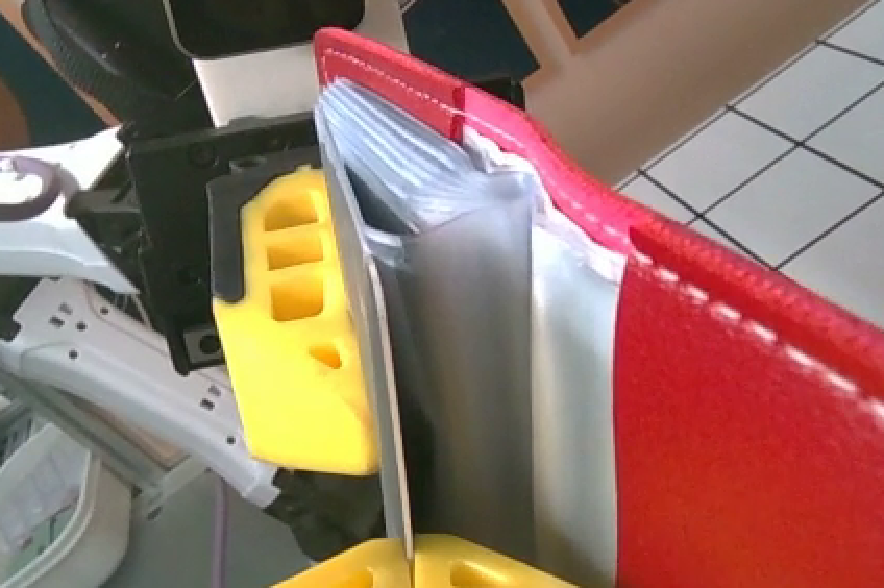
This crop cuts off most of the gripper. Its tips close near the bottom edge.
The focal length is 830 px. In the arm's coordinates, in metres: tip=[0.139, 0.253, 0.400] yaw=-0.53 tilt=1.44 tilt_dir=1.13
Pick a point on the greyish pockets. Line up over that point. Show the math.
Greyish pockets: at (488, 334)
Going straight down, the gripper lands: below the image
Error right in the image ≈ 0.021 m
Error up in the image ≈ 0.010 m
Image right, in the arm's axes = (cos(yaw), sin(yaw)) = (cos(-0.53), sin(-0.53)) = (0.863, -0.506)
Image up, in the arm's axes = (-sin(yaw), cos(yaw)) = (0.506, 0.863)
Move = error right * image right + error up * image up = 0.021 * (0.863, -0.506) + 0.010 * (0.506, 0.863) = (0.023, -0.002) m
Goal = tip + move = (0.139, 0.253) + (0.023, -0.002) = (0.162, 0.251) m
Length of the move = sqrt(0.023^2 + (-0.002)^2) = 0.023 m
Already lined up (within 0.02 m)? 0.023 >= 0.02, so no
